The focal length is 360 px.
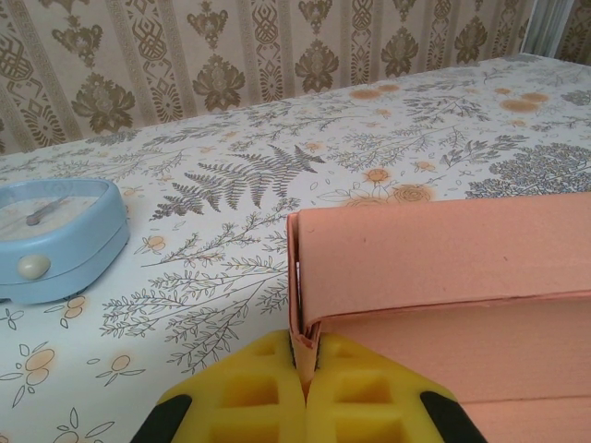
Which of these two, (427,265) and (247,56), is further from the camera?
(247,56)

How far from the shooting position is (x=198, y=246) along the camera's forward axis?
0.243 m

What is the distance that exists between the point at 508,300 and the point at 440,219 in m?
0.025

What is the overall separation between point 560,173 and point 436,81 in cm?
26.3

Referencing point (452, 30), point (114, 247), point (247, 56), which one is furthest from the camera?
point (452, 30)

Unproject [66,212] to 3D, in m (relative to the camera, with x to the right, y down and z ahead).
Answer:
(-0.148, -0.006, 0.227)

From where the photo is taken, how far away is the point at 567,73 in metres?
0.500

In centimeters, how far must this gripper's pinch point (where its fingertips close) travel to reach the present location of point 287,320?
9.9

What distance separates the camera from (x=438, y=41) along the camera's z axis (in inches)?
22.32

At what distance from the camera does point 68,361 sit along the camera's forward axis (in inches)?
7.02

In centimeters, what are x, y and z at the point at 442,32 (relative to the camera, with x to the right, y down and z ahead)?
(22.7, -29.8, 56.1)

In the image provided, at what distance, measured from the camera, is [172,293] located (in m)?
0.211

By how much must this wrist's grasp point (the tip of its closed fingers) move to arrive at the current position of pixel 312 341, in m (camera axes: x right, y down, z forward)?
(0.001, -0.010, -0.021)

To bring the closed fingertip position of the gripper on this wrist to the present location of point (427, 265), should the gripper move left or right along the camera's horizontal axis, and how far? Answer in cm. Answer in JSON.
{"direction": "right", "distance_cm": 2.5}

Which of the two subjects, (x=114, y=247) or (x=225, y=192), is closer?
(x=114, y=247)

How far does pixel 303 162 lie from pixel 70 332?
0.220 meters

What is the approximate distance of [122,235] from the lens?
23.8 cm

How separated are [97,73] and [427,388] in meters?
0.473

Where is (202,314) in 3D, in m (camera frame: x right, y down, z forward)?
(-0.053, 0.051, 0.198)

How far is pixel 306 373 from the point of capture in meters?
0.070

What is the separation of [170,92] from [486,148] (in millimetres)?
369

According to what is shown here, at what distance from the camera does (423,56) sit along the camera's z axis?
0.571 meters

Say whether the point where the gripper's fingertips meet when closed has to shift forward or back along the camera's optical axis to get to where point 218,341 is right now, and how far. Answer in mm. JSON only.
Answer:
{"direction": "forward", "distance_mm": 90}

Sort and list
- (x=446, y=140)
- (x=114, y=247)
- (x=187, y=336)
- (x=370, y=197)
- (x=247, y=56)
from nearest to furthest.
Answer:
(x=187, y=336) → (x=114, y=247) → (x=370, y=197) → (x=446, y=140) → (x=247, y=56)

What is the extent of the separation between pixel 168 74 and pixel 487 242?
0.451 meters

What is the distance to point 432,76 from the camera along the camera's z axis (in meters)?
0.523

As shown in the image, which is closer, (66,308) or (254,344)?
(254,344)
